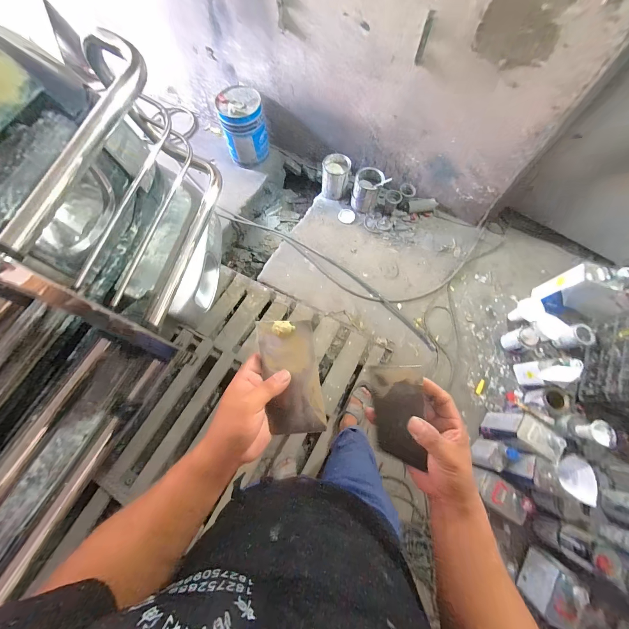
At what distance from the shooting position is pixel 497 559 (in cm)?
29.1

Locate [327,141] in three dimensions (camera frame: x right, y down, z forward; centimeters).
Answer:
(7.9, -107.1, 165.2)

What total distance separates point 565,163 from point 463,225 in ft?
1.757

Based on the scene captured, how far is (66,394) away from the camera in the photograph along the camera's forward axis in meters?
0.499

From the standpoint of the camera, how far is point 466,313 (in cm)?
144.3

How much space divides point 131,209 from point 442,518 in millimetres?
867

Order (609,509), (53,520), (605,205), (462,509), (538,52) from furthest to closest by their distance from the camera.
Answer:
(605,205)
(609,509)
(538,52)
(53,520)
(462,509)

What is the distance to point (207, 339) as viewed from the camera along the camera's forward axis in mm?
1381

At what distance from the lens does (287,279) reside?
4.945 feet

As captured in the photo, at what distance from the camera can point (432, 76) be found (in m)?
1.168

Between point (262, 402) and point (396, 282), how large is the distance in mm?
1346

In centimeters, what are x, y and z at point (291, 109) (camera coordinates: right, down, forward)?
(-13.6, -122.5, 159.4)

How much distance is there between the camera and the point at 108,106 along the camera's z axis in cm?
48.5

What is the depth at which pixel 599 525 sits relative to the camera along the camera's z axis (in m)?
1.071

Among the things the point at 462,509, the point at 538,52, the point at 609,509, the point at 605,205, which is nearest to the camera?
the point at 462,509

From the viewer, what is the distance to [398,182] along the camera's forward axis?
1.647m

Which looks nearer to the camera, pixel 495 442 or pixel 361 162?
pixel 495 442

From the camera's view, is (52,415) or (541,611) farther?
(541,611)

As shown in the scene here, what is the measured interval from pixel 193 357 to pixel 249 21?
1689 mm

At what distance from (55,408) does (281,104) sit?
6.117 ft

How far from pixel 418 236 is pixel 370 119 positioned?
27.16 inches

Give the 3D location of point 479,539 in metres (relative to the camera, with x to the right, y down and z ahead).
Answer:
(0.181, 0.248, 0.293)
